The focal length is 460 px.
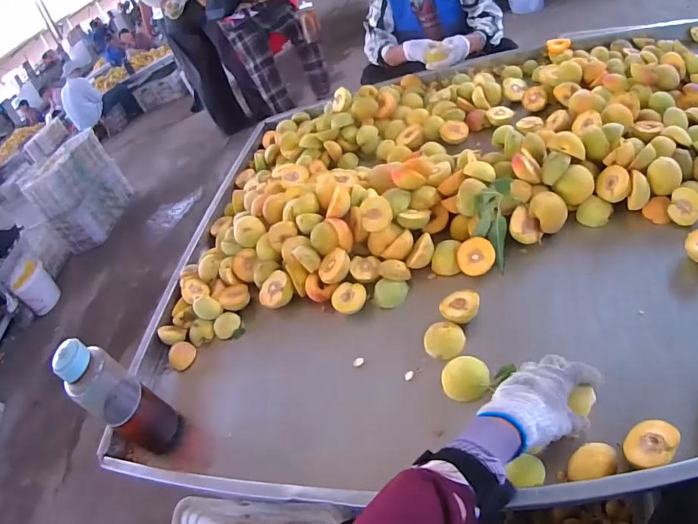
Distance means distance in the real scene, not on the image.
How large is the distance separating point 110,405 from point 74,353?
4.64 inches

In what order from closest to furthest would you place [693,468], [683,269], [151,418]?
[693,468] < [683,269] < [151,418]

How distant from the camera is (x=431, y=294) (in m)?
0.725

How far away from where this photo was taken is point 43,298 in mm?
2109

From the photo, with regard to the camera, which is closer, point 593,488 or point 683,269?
point 593,488

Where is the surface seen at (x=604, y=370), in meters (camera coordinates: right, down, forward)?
(0.310, 0.142, 0.500)

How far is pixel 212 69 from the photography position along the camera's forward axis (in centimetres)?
252.0

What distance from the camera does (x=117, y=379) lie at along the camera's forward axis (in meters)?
0.651

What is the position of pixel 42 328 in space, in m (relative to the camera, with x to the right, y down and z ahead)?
(-1.835, 0.428, 2.289)

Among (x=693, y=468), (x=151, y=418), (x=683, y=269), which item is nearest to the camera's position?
(x=693, y=468)

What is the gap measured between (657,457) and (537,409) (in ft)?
0.501

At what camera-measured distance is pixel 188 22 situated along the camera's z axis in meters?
2.277

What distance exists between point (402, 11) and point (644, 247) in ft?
3.539

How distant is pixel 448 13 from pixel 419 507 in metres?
1.364

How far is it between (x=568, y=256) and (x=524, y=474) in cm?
35.2

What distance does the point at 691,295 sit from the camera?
50.3 centimetres

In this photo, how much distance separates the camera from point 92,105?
3.994m

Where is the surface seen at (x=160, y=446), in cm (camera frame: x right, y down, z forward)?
(-34.1, 33.0, 72.9)

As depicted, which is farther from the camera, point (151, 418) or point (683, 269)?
point (151, 418)

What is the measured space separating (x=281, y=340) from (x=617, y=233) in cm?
58.9

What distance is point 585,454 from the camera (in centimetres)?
43.5

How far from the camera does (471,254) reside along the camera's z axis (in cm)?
70.4
